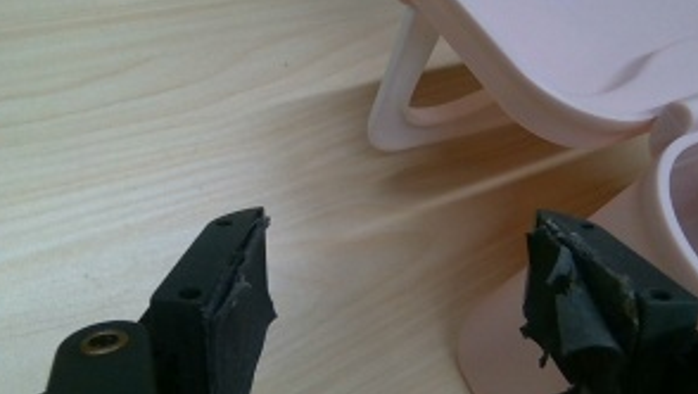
lens-to-pixel (248, 96) distance: 261mm
lens-to-pixel (466, 283) distance: 237mm
lens-to-pixel (281, 243) distance: 225mm
lens-to-pixel (506, 129) distance: 294mm
lens-to-pixel (67, 41) distance: 252mm
